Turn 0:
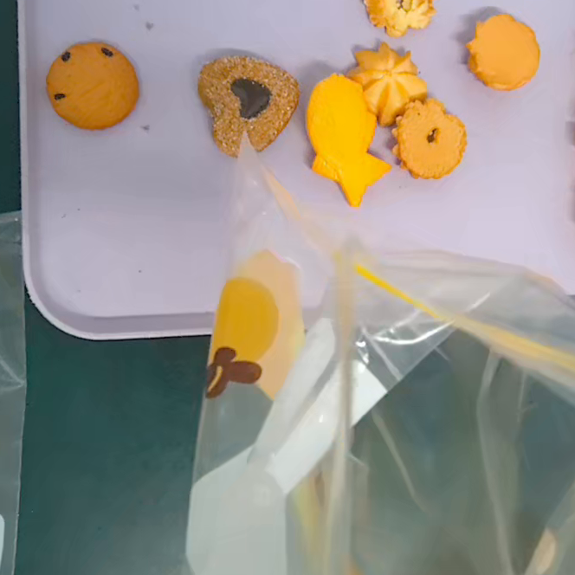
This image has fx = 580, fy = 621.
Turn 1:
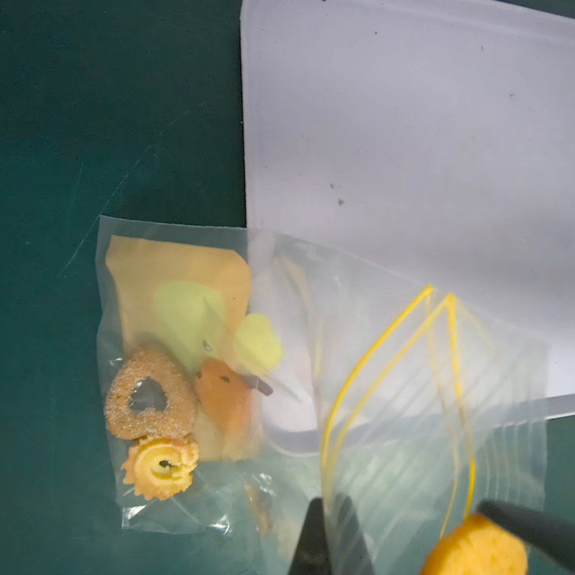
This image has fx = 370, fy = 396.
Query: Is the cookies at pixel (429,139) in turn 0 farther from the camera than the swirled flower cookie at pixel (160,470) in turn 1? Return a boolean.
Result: true
